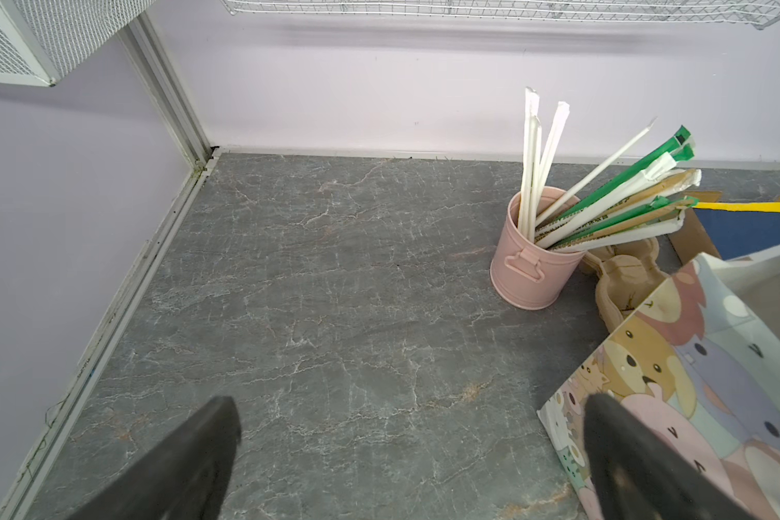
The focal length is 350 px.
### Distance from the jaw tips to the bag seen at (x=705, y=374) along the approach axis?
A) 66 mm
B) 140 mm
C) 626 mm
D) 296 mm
A

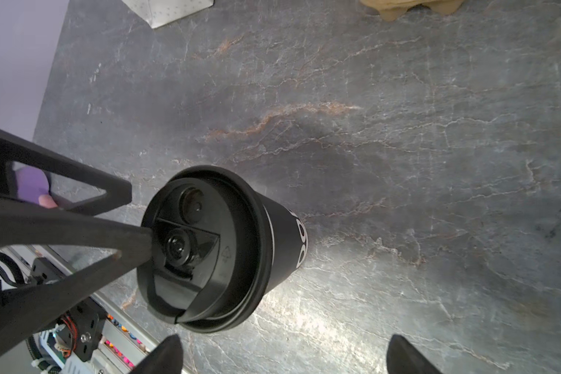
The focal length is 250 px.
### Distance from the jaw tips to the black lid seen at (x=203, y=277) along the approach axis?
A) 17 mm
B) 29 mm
B

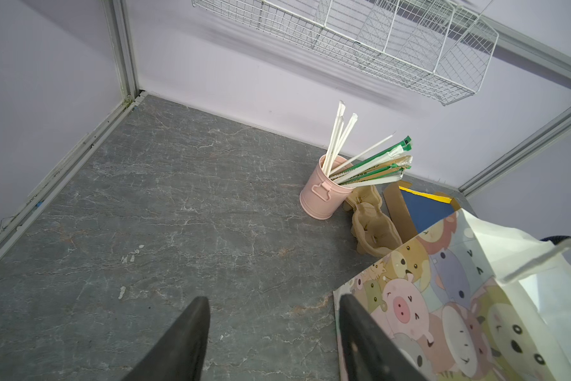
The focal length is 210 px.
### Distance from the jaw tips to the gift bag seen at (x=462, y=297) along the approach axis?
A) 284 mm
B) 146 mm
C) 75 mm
C

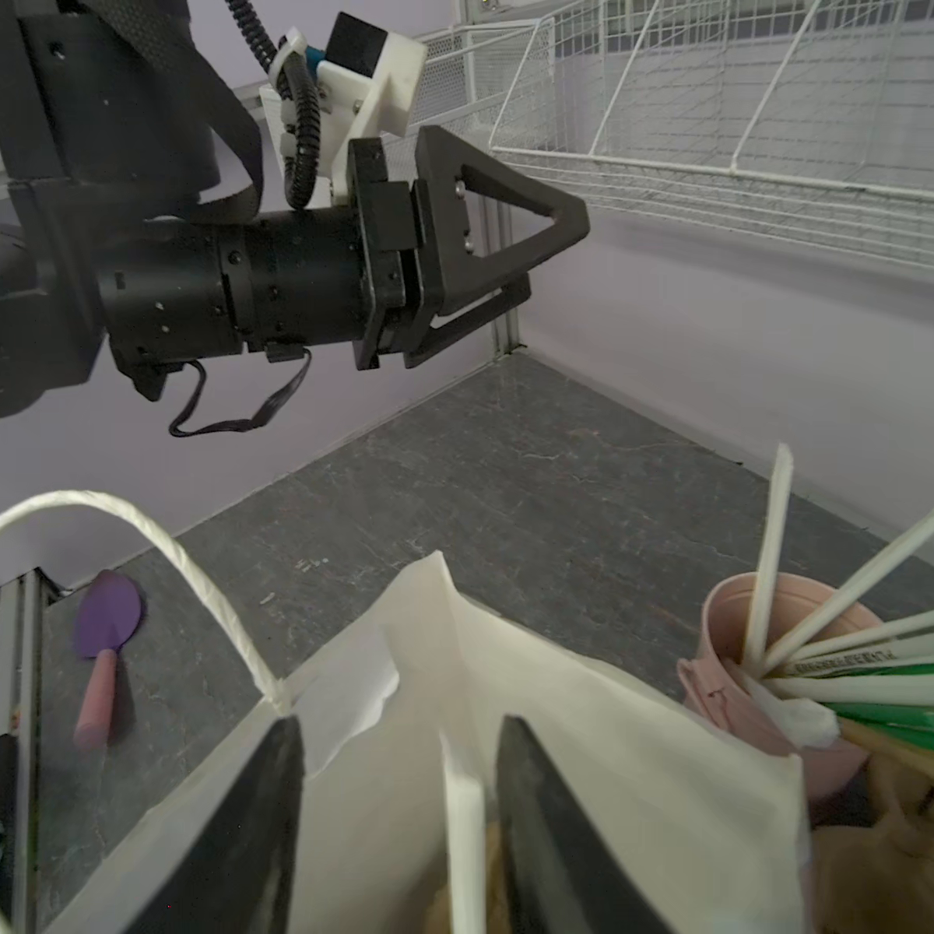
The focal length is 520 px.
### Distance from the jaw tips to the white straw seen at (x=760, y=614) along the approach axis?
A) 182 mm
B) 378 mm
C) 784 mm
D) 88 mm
A

